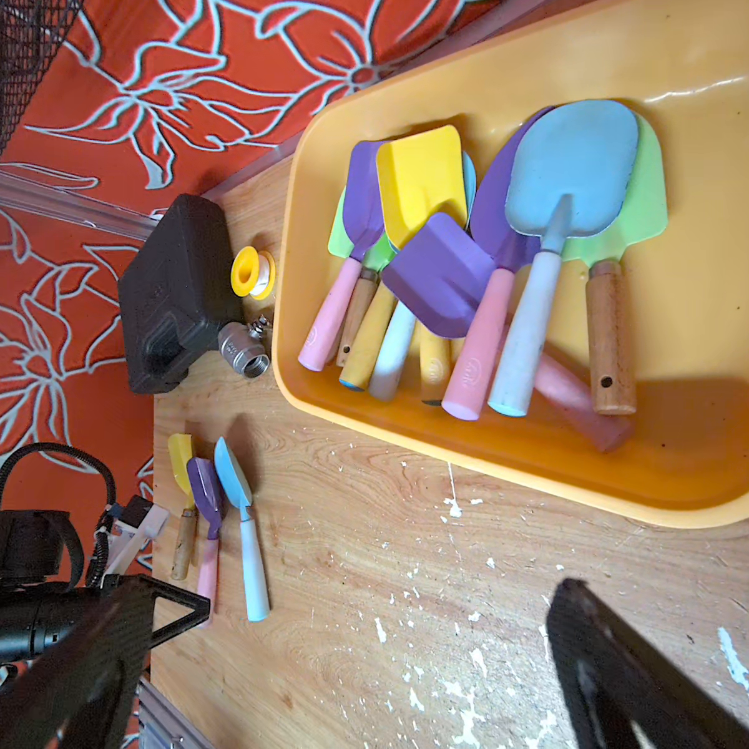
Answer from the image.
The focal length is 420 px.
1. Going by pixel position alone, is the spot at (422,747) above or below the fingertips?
below
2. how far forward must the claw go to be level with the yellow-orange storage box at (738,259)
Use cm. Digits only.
17.5
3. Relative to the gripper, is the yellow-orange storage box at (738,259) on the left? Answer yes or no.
no
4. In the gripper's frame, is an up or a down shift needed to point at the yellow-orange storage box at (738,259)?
up
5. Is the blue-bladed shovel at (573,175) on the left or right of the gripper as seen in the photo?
right
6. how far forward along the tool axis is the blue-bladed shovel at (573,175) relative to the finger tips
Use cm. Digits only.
23.7
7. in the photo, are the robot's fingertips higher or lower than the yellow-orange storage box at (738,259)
lower
